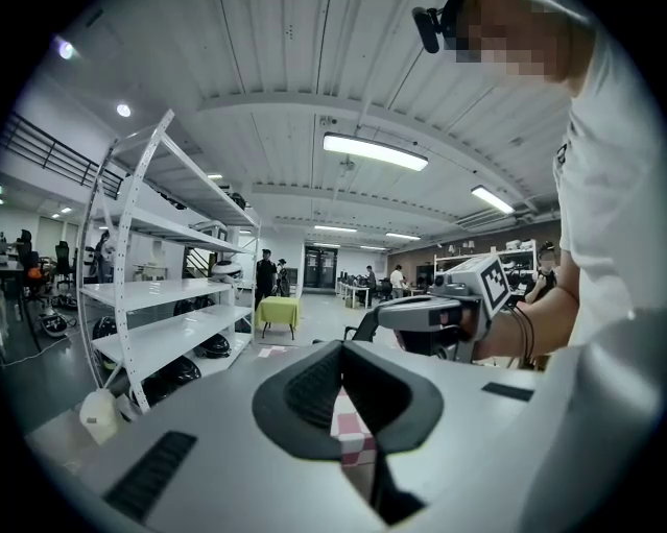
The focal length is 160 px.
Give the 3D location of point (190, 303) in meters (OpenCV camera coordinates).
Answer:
(-1.970, 0.507, 1.718)

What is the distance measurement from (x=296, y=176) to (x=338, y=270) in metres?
3.48

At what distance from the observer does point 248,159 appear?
204.6cm

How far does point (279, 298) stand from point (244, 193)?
2150mm

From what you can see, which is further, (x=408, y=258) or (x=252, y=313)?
(x=408, y=258)

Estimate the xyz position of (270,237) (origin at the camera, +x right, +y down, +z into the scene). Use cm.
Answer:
(-207.1, -96.6, 497.1)

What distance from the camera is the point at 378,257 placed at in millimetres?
5734

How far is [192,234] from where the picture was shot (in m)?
0.87

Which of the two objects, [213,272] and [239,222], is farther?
[239,222]

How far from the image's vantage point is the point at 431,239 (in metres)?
4.76

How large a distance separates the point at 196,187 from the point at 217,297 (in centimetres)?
179.4

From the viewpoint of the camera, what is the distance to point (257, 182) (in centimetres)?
274.8

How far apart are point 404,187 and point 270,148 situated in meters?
2.39

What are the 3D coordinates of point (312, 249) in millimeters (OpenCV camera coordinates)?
(-736, -590, 5500)

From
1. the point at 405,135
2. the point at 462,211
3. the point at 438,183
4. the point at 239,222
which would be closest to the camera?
the point at 405,135

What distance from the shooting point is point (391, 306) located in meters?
0.19

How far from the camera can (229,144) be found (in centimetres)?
164.1

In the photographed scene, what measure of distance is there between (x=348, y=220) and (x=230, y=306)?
388.5 cm

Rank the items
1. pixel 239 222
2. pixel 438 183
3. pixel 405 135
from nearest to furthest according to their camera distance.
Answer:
pixel 405 135, pixel 239 222, pixel 438 183

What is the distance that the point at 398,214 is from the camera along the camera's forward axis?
3.94 m

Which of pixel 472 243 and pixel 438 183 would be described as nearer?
pixel 438 183

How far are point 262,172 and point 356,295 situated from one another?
4599mm

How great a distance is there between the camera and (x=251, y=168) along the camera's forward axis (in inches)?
90.42
